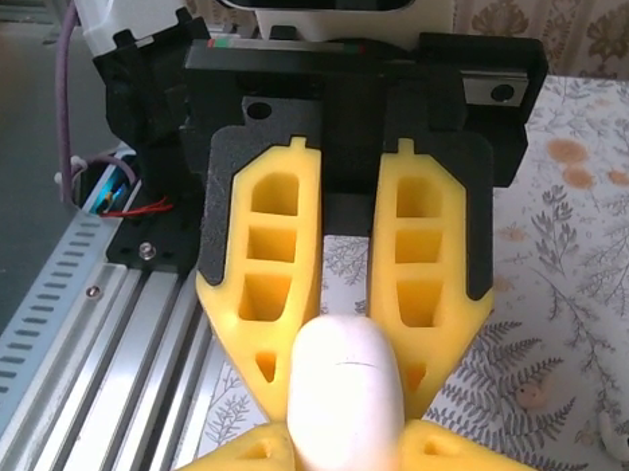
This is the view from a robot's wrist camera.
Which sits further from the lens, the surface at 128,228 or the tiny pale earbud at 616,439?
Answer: surface at 128,228
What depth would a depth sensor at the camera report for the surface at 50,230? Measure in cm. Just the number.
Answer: 45.6
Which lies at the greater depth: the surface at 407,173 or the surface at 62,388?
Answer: surface at 62,388
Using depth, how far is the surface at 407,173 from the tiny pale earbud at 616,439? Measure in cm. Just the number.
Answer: 28.3
